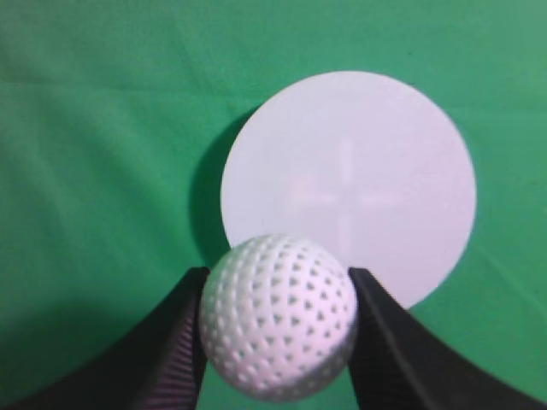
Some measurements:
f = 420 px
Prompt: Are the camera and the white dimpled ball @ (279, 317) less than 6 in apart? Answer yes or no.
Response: yes

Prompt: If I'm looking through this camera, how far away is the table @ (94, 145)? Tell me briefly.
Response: 9.2 in.

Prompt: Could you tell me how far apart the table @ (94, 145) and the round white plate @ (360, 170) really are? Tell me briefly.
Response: Estimated: 5.7 in.

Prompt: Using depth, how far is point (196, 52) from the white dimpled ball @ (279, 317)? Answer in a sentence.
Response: I'd say 6.9 in.

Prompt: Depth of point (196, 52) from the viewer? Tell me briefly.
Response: 8.9 in or so.

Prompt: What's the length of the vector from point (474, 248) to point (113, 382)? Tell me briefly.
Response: Close to 7.1 in.

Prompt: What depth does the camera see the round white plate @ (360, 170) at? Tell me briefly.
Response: 8.1 in.

